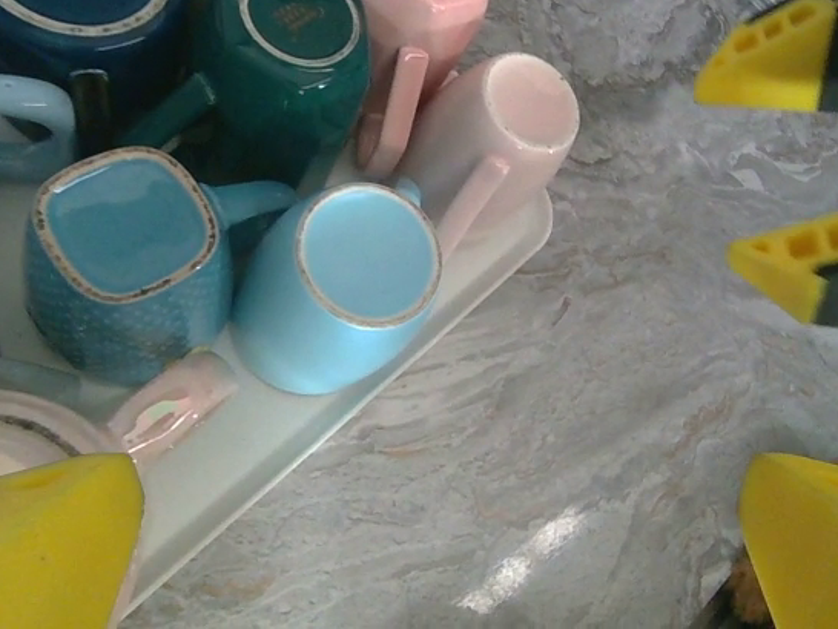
the dark green mug seen at x=281, y=39 depth from viewpoint	0.23 m
the light blue mug seen at x=336, y=295 est. width	0.07 m
depth reading for the pink mug seen at x=490, y=141	0.27 m
closer: the tray or the light blue mug seen at x=336, y=295	The light blue mug
width across the pink mug seen at x=490, y=141	0.09 m
measured distance the light blue mug seen at x=336, y=295 to the dark green mug seen at x=281, y=39	0.10 m
